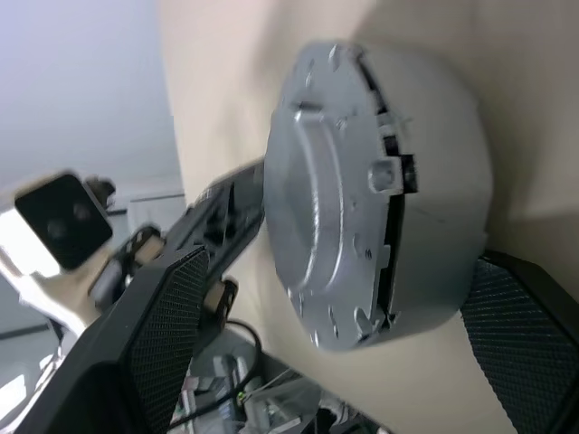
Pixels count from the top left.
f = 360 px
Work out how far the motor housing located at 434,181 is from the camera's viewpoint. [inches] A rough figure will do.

The motor housing located at 434,181 sits about 3 in away.

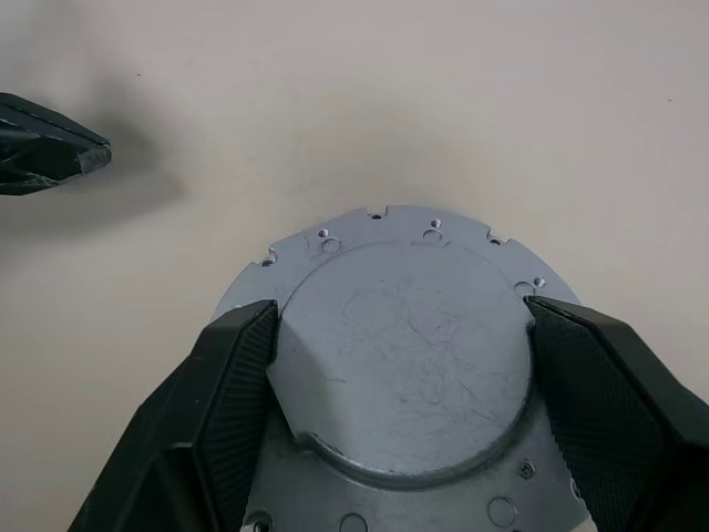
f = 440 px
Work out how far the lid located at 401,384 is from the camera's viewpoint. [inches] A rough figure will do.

The lid located at 401,384 sits about 3 in away.

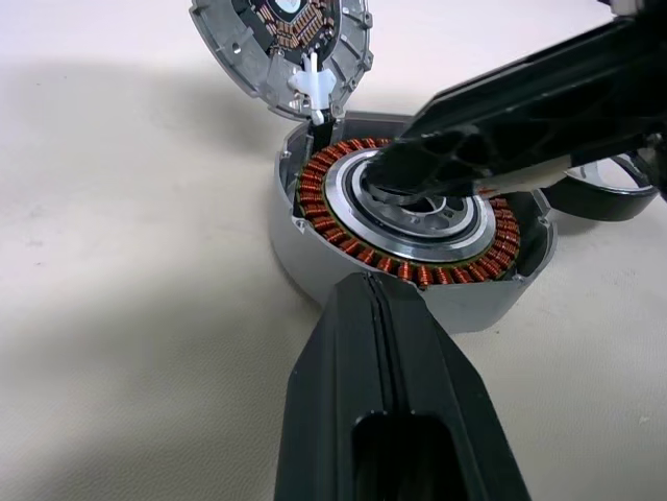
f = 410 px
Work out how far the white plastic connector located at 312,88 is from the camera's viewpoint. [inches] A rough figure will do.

The white plastic connector located at 312,88 sits about 6 in away.

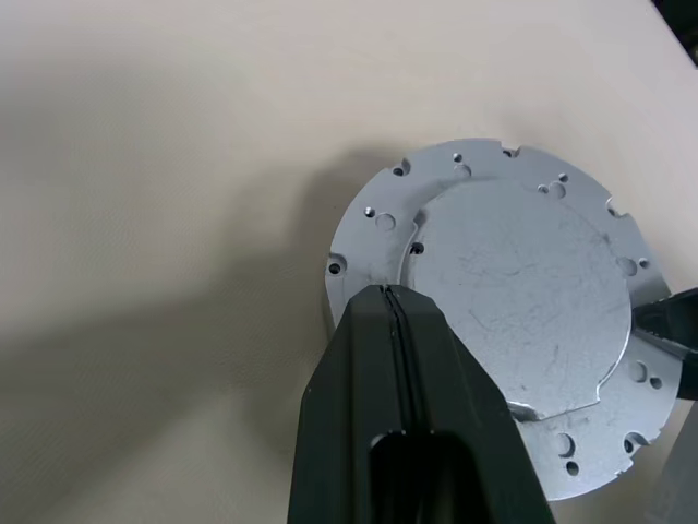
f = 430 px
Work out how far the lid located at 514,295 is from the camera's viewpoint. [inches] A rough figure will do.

The lid located at 514,295 sits about 4 in away.

